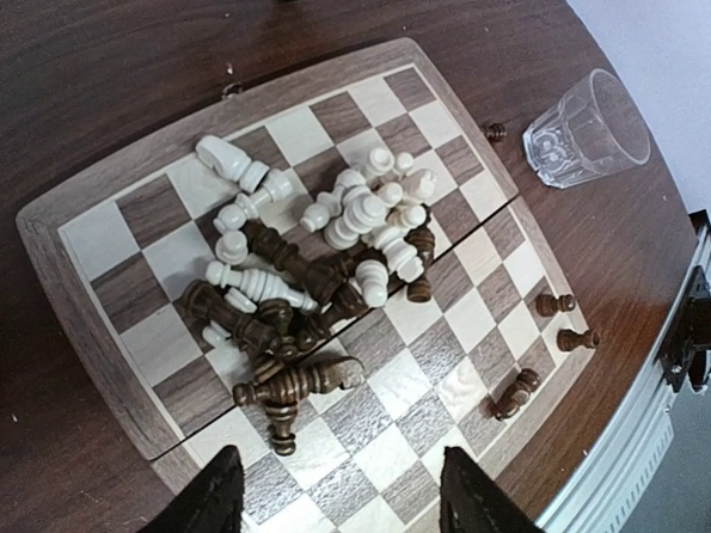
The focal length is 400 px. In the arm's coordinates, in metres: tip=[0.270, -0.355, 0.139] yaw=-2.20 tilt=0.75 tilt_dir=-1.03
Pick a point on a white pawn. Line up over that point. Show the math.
White pawn: at (226, 158)
Spot straight below the gripper: (279, 420)
Gap right in the image ≈ -0.033 m
Gap up in the image ≈ 0.123 m
Image right, in the arm's axes = (cos(yaw), sin(yaw)) = (cos(-2.20), sin(-2.20)) = (-0.589, -0.808)
Image up, in the arm's axes = (-sin(yaw), cos(yaw)) = (0.808, -0.589)
Move = gap right * image right + gap up * image up = -0.033 * (-0.589, -0.808) + 0.123 * (0.808, -0.589) = (0.119, -0.046) m
Target = tip + move = (0.270, -0.355) + (0.119, -0.046) = (0.389, -0.401) m
Length of the move = sqrt(0.119^2 + (-0.046)^2) = 0.128 m
Lined up already (within 0.02 m)? 0.128 >= 0.02, so no
